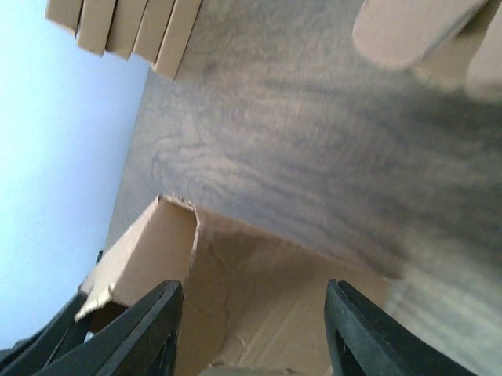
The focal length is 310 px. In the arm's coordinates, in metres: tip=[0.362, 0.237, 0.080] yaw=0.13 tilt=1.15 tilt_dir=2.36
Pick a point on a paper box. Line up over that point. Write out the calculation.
Paper box: pixel (255, 286)
Going straight down, the gripper lands at: (378, 300)
Error right in the image ≈ -0.016 m
Error up in the image ≈ 0.004 m
Image right, in the arm's axes = (cos(yaw), sin(yaw)) = (cos(0.13), sin(0.13)) = (0.992, 0.130)
Image up, in the arm's axes = (-sin(yaw), cos(yaw)) = (-0.130, 0.992)
Move = error right × image right + error up × image up = -0.016 × (0.992, 0.130) + 0.004 × (-0.130, 0.992) = (-0.016, 0.002) m
Goal = tip + move = (0.362, 0.237) + (-0.016, 0.002) = (0.346, 0.239) m
Length of the move = √((-0.016)² + 0.002²) = 0.016 m
Lined up to begin with (within 0.02 m)? 0.016 < 0.02, so yes
